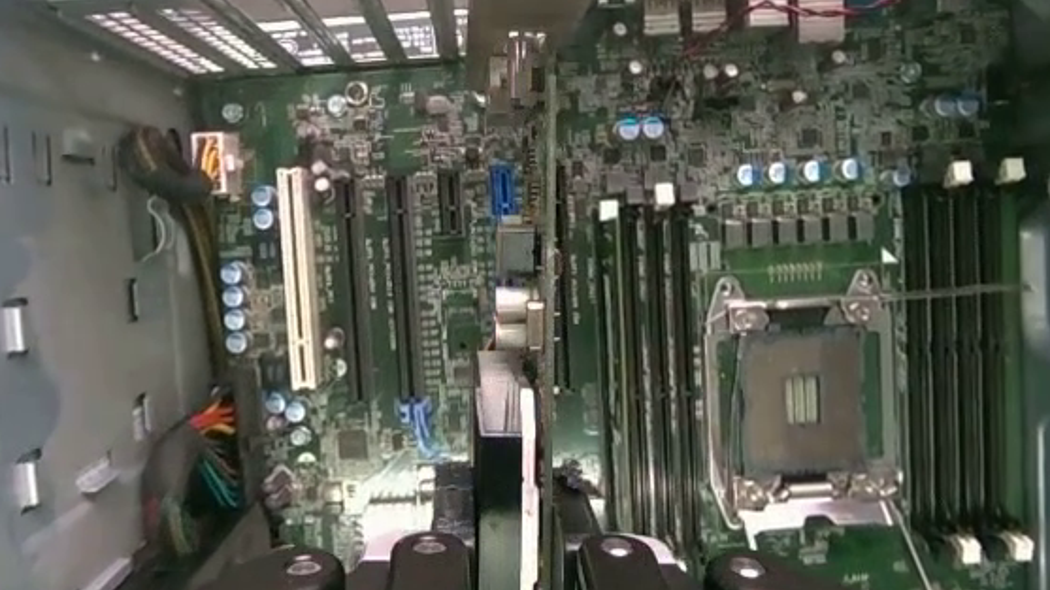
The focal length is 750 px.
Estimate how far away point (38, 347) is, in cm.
18.9
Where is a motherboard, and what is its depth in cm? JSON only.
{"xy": [775, 200], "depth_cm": 29.5}
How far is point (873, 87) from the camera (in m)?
0.294
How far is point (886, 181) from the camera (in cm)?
29.3
